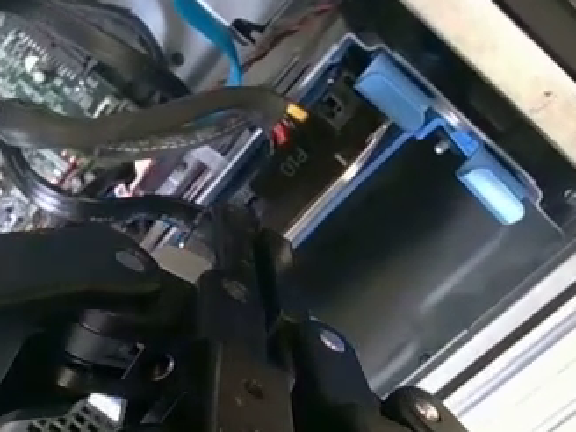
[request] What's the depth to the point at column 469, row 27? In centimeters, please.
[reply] Roughly 13.9 centimeters from the viewpoint.
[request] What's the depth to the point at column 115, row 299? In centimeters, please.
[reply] Roughly 10.3 centimeters from the viewpoint.
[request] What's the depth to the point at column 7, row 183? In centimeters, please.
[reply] Roughly 30.7 centimeters from the viewpoint.
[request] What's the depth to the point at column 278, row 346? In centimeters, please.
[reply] Roughly 12.4 centimeters from the viewpoint.
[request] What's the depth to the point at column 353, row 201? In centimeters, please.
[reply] Roughly 20.1 centimeters from the viewpoint.
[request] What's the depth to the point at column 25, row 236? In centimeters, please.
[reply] Roughly 10.2 centimeters from the viewpoint.
